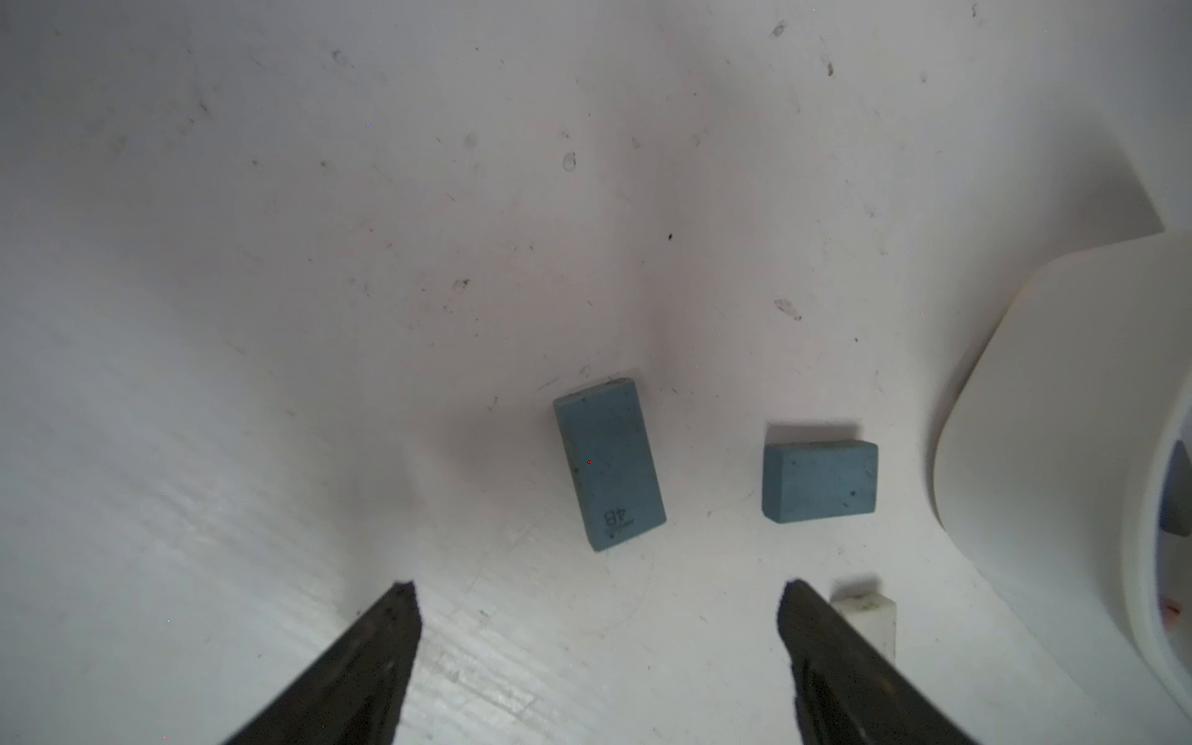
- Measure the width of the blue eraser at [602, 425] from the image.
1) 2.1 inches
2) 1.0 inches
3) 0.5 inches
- 2
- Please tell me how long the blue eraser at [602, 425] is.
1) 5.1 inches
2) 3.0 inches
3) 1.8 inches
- 3
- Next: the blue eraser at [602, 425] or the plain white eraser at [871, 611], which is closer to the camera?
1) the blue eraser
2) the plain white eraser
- 1
